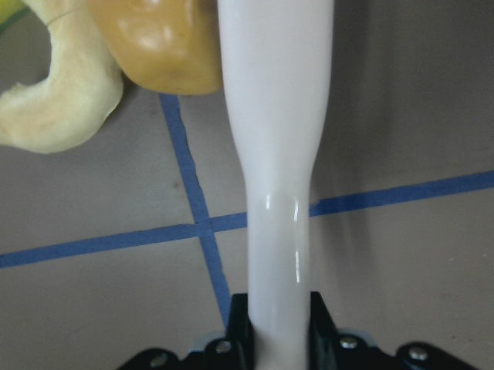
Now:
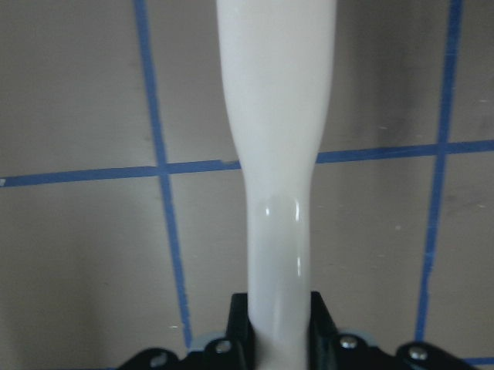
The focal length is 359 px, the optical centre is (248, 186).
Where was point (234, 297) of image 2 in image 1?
on the gripper
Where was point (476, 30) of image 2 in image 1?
out of view
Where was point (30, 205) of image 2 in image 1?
[26, 289]
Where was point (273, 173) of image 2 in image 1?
moved
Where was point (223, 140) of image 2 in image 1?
hidden
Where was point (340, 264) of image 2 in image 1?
[479, 338]
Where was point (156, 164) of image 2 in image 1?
[193, 220]
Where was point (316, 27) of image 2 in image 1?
moved
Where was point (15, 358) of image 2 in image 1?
out of view
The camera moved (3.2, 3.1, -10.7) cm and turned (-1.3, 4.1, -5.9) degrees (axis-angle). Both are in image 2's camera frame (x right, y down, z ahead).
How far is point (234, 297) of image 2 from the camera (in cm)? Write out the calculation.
Same point in image 1: it moves with the camera, so can't triangulate
Depth ≈ 15.5 cm
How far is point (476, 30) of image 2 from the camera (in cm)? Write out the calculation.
Same point in image 1: out of view, so can't triangulate
Depth ≈ 27.3 cm
